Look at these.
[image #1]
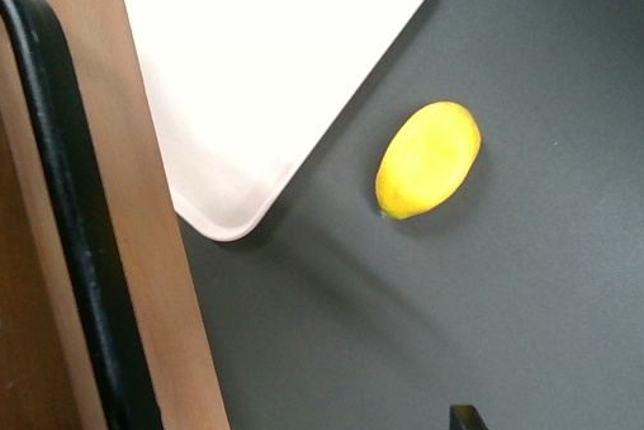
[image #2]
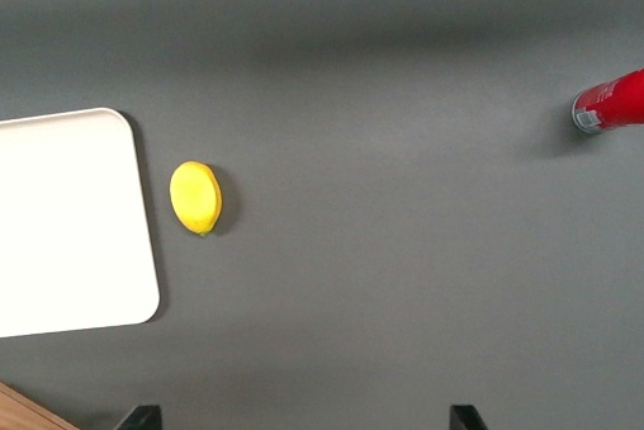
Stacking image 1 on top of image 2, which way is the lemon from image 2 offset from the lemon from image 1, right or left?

Left

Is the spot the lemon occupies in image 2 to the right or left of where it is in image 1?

Left

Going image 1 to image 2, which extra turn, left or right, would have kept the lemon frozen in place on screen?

Left

